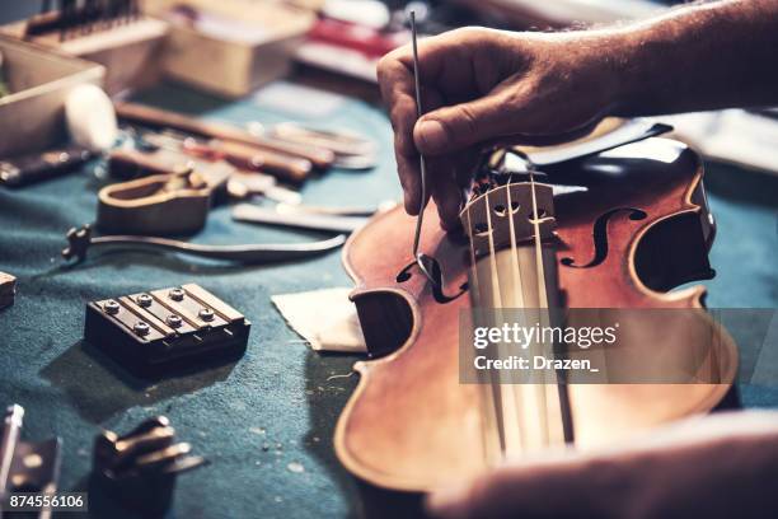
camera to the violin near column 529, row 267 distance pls 61.7 centimetres.
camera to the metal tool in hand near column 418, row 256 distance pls 68.6 centimetres.
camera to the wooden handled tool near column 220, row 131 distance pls 97.8 centimetres.
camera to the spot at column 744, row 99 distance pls 74.3 centimetres.
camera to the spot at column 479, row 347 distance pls 58.3 centimetres.
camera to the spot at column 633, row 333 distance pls 58.8 centimetres.
